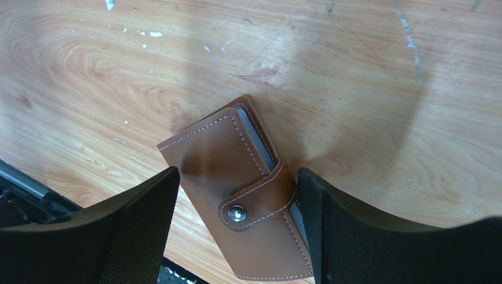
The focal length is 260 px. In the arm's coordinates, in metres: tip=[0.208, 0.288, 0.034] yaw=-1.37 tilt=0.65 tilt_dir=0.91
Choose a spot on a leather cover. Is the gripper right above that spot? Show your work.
Leather cover: pixel (229, 180)
Where the gripper would land: (238, 173)
Gap right in the image ~ -0.001 m
Gap up in the image ~ 0.000 m
Image right, in the arm's axes = (cos(yaw), sin(yaw)) = (cos(-1.37), sin(-1.37)) = (0.199, -0.980)
Image up, in the arm's axes = (-sin(yaw), cos(yaw)) = (0.980, 0.199)
Move = gap right * image right + gap up * image up = -0.001 * (0.199, -0.980) + 0.000 * (0.980, 0.199) = (0.000, 0.001) m
New position = tip + move = (0.208, 0.288) + (0.000, 0.001) = (0.208, 0.289) m
Distance to move = sqrt(0.000**2 + 0.001**2) = 0.001 m
Lined up (within 0.02 m)? 0.001 < 0.02, so yes
